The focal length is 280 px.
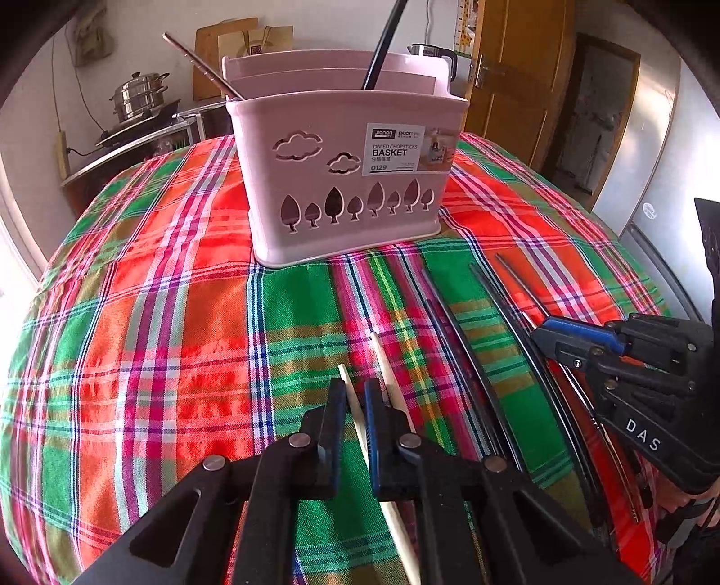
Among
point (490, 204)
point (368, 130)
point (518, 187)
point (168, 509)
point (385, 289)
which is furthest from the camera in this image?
point (518, 187)

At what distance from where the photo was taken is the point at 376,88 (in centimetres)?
14.0

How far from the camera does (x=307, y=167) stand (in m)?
0.135

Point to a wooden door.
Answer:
(508, 67)

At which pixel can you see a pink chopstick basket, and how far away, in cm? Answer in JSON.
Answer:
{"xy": [341, 179], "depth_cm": 14.9}

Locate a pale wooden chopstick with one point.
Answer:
(360, 418)

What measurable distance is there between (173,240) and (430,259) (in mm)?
206

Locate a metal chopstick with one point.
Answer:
(202,62)

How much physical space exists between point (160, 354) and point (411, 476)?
14.3cm

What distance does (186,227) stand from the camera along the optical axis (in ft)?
0.655

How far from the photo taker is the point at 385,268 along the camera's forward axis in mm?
176

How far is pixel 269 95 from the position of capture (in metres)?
0.121

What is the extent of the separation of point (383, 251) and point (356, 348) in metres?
0.078

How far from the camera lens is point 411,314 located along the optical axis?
15.6 centimetres

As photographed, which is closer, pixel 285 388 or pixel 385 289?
pixel 285 388

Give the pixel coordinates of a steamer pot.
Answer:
(139,94)

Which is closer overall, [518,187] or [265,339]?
[265,339]

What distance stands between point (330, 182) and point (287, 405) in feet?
0.405

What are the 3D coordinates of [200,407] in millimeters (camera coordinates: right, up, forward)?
(-77, -46, 115)

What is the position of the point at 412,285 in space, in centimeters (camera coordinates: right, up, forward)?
(3.5, 1.8, 17.0)

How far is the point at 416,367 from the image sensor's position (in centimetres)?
13.6

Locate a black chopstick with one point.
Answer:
(383,40)

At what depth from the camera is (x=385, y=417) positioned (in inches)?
3.54
